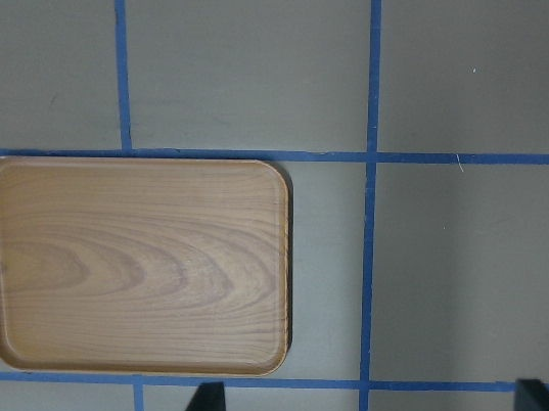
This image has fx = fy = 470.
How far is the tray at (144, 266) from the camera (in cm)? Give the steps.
Actual span ≈ 22.4 cm
Opposite edges: (143, 372), (146, 159)
Span in pixels = sqrt((146 - 143)^2 + (372 - 159)^2) = 213 px
Depth = focal length * actual span / span in pixels = 470 * 22.4 / 213 = 49.4 cm
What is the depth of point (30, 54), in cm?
45.5
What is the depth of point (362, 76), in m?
0.455
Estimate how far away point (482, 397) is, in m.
0.502
